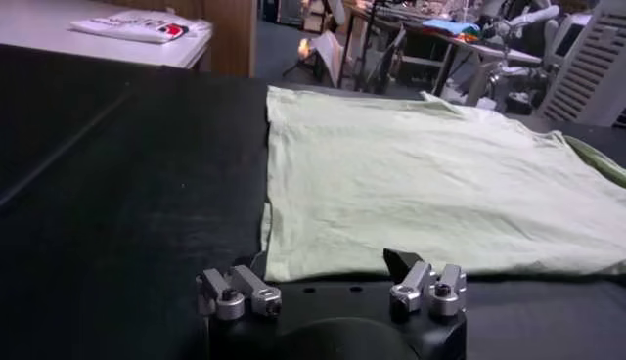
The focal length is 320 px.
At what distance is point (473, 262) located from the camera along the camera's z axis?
0.294 metres

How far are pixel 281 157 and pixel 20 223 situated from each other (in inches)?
9.65

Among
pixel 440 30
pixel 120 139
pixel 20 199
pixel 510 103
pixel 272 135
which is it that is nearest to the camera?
pixel 20 199

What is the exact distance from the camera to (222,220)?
11.28 inches

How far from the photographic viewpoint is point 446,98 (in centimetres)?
283.2

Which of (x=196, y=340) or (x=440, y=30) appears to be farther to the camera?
(x=440, y=30)

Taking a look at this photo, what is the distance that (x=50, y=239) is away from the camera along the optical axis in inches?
9.39

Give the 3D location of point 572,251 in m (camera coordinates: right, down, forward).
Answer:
(0.269, 0.073, 0.330)

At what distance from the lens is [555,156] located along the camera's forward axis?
0.555 meters

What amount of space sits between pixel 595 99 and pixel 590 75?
0.393ft

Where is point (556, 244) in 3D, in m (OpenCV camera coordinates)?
(0.259, 0.067, 0.340)

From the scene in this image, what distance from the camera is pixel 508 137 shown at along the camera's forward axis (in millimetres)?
591

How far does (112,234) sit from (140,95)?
300mm

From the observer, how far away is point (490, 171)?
0.463 m

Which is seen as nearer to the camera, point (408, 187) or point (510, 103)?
point (408, 187)

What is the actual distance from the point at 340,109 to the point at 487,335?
0.415 m

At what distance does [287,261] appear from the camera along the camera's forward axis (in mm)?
257

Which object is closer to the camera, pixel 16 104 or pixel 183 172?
pixel 183 172

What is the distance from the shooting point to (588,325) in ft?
0.852

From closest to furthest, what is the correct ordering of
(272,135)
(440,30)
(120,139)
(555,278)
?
1. (555,278)
2. (120,139)
3. (272,135)
4. (440,30)

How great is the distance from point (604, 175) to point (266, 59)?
3673 mm

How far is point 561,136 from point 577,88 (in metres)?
0.981

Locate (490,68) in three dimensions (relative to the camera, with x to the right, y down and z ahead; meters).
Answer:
(0.920, -0.580, 1.656)
